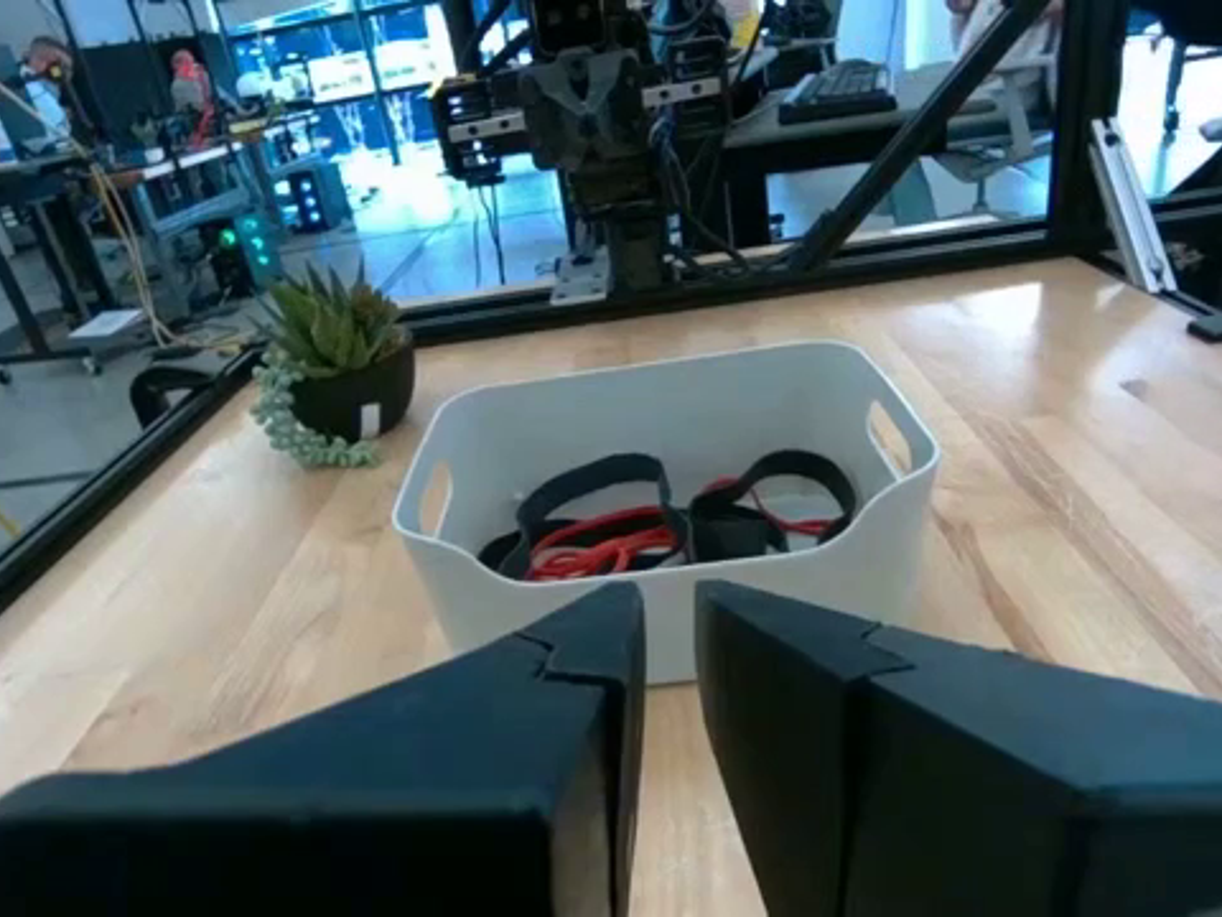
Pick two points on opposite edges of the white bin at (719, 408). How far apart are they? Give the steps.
Physical span ≈ 18.1 cm
Edge pixels: (413, 558), (932, 483)
Span in the image = sqrt((932 - 413)^2 + (558 - 483)^2) = 524 px
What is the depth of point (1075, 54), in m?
0.608
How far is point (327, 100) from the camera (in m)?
4.067
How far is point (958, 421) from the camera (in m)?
0.461
